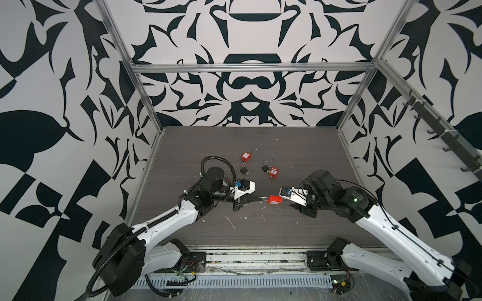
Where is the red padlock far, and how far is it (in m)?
(246, 156), 1.081 m
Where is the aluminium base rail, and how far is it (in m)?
(248, 258), 0.776 m
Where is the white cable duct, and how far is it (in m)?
(255, 280), 0.718 m
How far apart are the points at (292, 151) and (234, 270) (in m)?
0.68
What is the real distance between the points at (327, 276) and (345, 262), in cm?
14.5
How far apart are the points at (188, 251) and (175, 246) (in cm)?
5.5
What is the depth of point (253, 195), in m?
0.68
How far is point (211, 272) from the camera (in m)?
0.73
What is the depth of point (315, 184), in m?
0.56
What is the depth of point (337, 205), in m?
0.51
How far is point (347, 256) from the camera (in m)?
0.62
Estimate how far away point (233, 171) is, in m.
0.59
